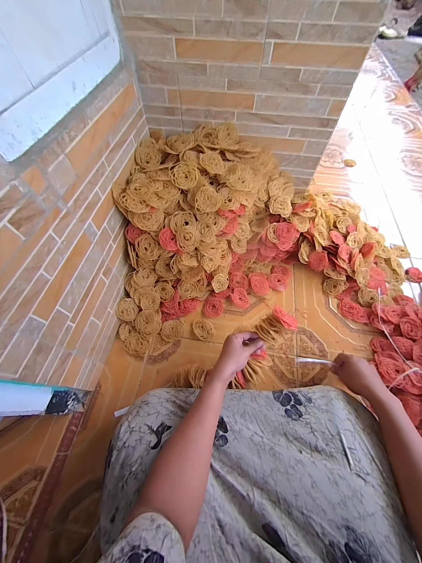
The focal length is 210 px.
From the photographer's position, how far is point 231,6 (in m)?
0.405

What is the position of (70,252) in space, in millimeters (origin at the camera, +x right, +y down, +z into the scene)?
(-252, -52, 380)

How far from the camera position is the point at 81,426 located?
485mm

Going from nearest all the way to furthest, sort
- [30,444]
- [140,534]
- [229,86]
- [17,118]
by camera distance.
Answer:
[140,534] → [17,118] → [30,444] → [229,86]

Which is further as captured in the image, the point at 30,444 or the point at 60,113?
the point at 30,444

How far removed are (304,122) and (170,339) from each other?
673 millimetres

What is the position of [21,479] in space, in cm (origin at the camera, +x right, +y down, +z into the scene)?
(-37.8, 39.3, 42.1)

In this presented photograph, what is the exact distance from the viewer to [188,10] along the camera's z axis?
41.6 cm

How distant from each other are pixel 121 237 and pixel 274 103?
1.665ft

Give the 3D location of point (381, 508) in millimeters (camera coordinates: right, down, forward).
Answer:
(257, 342, 319)

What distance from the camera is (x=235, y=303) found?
63.1 centimetres

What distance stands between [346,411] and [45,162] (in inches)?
26.24

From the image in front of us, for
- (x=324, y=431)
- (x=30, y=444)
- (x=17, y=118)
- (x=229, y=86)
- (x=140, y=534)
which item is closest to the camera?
(x=140, y=534)

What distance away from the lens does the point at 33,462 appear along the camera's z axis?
433 millimetres

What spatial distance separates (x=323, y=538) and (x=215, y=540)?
0.514 ft

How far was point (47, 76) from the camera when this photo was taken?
0.314m

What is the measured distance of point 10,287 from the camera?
28.2 centimetres

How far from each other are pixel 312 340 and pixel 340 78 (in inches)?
24.62

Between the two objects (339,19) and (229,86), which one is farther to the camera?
(229,86)

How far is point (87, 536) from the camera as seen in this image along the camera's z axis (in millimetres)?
395

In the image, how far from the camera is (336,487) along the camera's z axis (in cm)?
33.4

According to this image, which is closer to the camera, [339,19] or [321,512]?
[321,512]

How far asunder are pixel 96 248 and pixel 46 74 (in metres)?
0.275
